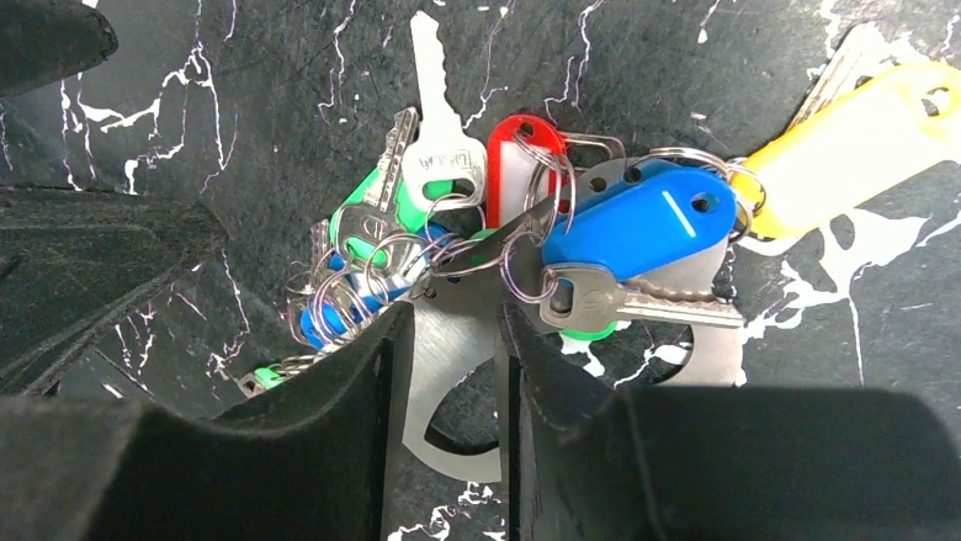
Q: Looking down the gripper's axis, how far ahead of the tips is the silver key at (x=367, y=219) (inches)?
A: About 1.2 in, forward only.
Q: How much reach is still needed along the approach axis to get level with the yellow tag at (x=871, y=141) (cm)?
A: 0.6 cm from the fingertips.
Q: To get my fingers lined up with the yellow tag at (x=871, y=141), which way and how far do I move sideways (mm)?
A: 91 mm to the right, approximately.
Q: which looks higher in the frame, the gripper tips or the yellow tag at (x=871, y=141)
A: The yellow tag at (x=871, y=141) is higher in the frame.
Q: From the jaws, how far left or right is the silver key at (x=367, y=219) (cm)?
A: That's 2.6 cm to the left.
